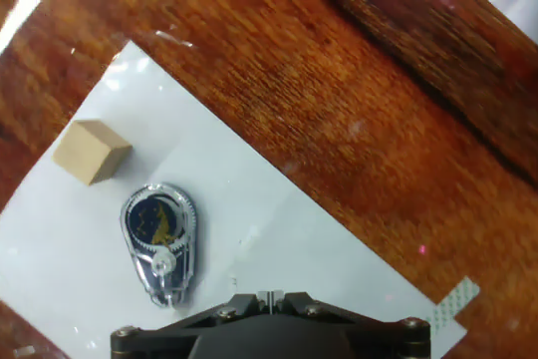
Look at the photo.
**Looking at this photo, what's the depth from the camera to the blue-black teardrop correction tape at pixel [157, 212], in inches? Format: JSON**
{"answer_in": 11.9}

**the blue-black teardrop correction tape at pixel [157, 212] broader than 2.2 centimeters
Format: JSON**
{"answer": true}

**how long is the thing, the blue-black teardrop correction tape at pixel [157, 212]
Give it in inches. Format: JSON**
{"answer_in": 3.2}

